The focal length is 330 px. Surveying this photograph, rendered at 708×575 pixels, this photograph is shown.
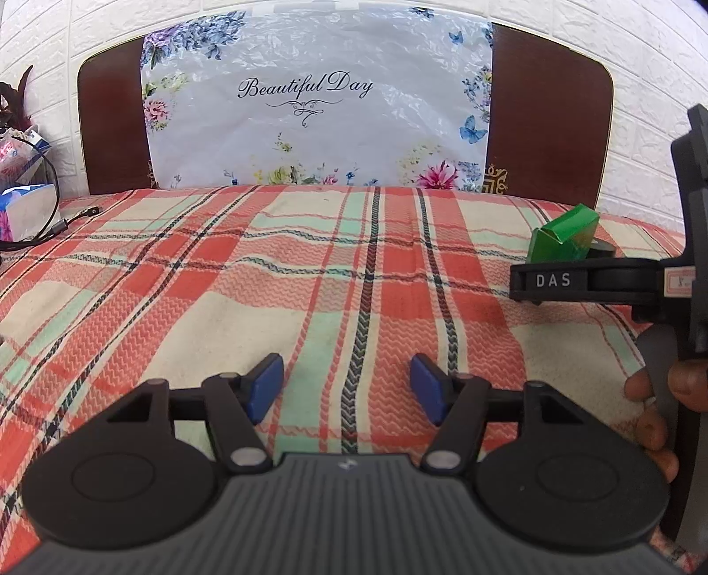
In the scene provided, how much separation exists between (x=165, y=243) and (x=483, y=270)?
0.266 meters

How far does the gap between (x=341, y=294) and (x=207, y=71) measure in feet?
1.190

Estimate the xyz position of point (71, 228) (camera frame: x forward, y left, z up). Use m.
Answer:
(0.302, 0.341, 0.070)

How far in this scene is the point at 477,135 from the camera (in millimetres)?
371

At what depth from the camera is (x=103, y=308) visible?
0.608 feet

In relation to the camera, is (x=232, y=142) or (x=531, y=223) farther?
(x=232, y=142)

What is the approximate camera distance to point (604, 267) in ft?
0.421

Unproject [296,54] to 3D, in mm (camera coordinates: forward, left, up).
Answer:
(330, 59, 281)

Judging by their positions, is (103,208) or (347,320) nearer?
(347,320)

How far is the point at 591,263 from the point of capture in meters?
0.133

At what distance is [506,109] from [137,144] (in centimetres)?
52.5

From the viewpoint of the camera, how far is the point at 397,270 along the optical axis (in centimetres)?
22.9

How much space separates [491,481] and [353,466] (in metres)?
0.027

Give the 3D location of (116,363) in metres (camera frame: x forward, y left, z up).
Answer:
(0.147, 0.126, -0.043)

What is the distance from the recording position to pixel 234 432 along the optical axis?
67 millimetres

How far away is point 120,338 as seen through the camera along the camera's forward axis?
0.164 m

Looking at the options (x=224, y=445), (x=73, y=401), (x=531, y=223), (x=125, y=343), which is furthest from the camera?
(x=531, y=223)

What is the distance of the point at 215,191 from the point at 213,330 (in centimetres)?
26.9

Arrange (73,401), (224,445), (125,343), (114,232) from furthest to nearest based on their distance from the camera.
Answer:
(114,232)
(125,343)
(73,401)
(224,445)

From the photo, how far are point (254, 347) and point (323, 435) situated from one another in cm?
6.2

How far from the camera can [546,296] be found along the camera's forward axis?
15.2 cm

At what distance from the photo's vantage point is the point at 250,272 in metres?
0.223

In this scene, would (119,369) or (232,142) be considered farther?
(232,142)
